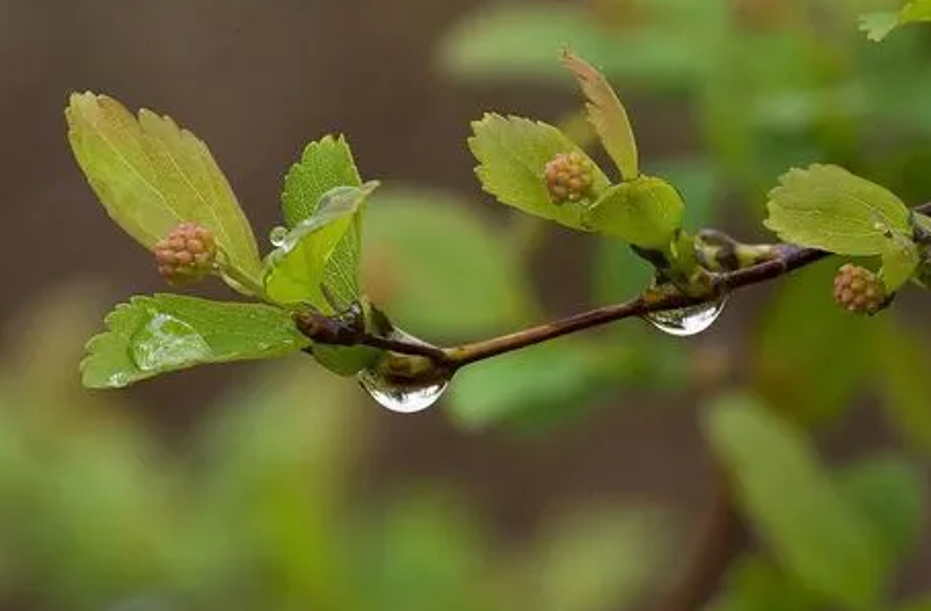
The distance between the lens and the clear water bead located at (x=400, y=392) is 15.1 centimetres.
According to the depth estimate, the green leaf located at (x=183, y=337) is 14.8 centimetres from the camera.
